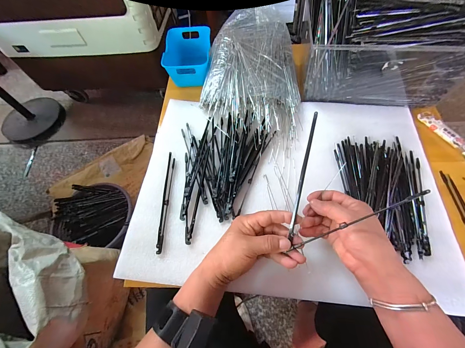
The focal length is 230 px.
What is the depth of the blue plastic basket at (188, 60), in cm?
55.5
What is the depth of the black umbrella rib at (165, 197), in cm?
39.9
